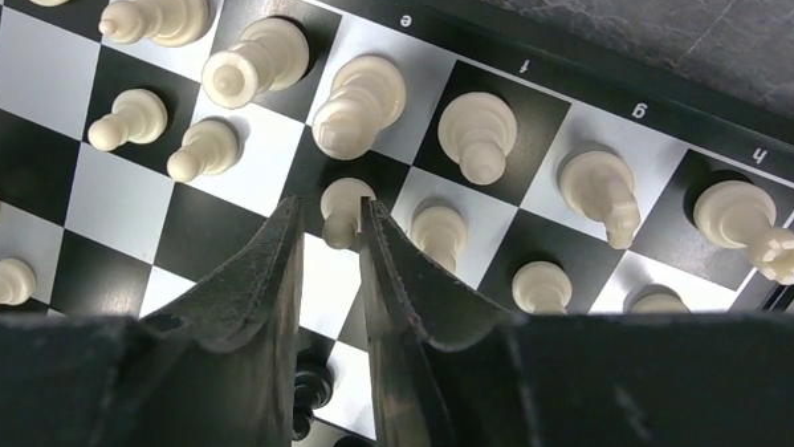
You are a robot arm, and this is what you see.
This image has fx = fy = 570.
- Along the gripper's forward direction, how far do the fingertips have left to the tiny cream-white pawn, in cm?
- 0.9 cm.
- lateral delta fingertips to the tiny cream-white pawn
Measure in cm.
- Right 0.5 cm.
